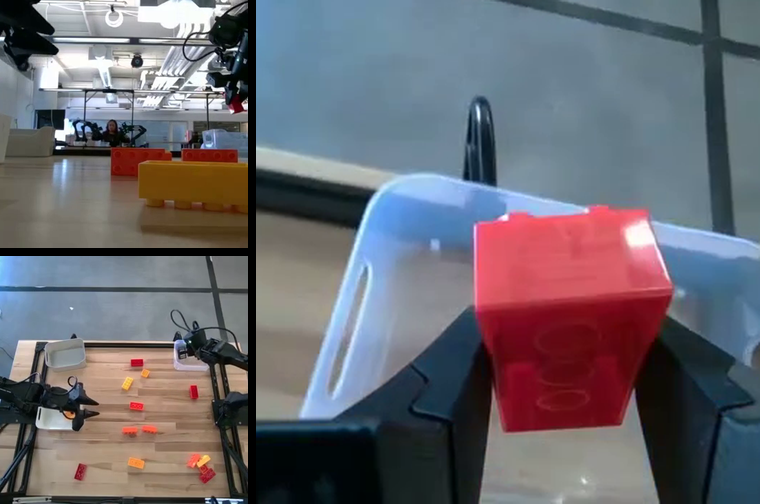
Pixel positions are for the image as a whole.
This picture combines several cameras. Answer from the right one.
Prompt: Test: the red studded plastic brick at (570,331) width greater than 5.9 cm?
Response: no

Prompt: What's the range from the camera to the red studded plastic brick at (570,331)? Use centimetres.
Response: The camera is 7.7 cm from the red studded plastic brick at (570,331).

